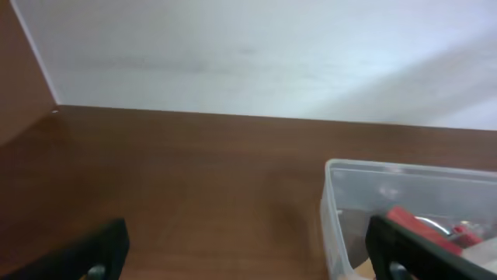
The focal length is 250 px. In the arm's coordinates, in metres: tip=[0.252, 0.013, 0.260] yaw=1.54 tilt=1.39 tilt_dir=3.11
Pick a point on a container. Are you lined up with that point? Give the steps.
Container: at (447, 195)
Spot straight below the gripper: below the image
Error right in the image ~ 0.321 m
Error up in the image ~ 0.212 m
Image right, in the arm's axes = (cos(yaw), sin(yaw)) = (cos(1.54), sin(1.54)) = (0.031, 1.000)
Image up, in the arm's axes = (-sin(yaw), cos(yaw)) = (-1.000, 0.031)
Move = error right * image right + error up * image up = 0.321 * (0.031, 1.000) + 0.212 * (-1.000, 0.031) = (-0.202, 0.328) m
Goal = tip + move = (0.252, 0.013) + (-0.202, 0.328) = (0.050, 0.341) m
Length of the move = sqrt((-0.202)**2 + 0.328**2) = 0.385 m
Lined up (within 0.02 m)? 0.385 >= 0.02, so no
